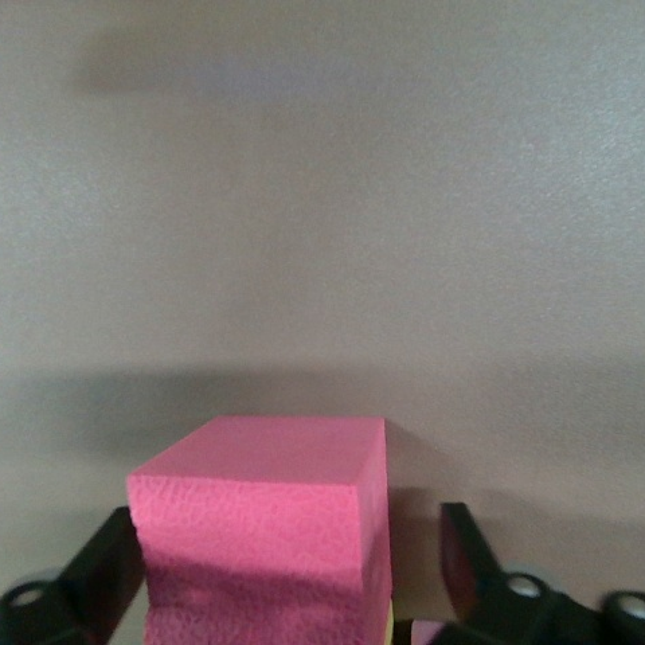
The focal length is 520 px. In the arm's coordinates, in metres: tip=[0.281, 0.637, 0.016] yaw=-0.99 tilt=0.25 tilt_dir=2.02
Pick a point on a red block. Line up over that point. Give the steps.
Red block: pixel (261, 519)
Where the gripper would land: (294, 513)
Offset right in the picture ≈ 0.007 m (measured in the arm's xy plane; from this camera angle, the point appears left of the landing spot)
Offset up in the picture ≈ 0.019 m
Picture right, in the arm's axes = (cos(yaw), sin(yaw)) = (cos(-0.99), sin(-0.99)) = (0.549, -0.836)
Picture up, in the arm's axes = (-sin(yaw), cos(yaw)) = (0.836, 0.549)
Move = offset right × picture right + offset up × picture up = 0.007 × (0.549, -0.836) + 0.019 × (0.836, 0.549) = (0.020, 0.005) m
Target = tip + move = (0.281, 0.637) + (0.020, 0.005) = (0.301, 0.642) m
Distance to move = √(0.020² + 0.005²) = 0.021 m
Already lined up (within 0.02 m)? 0.021 ≥ 0.02, so no
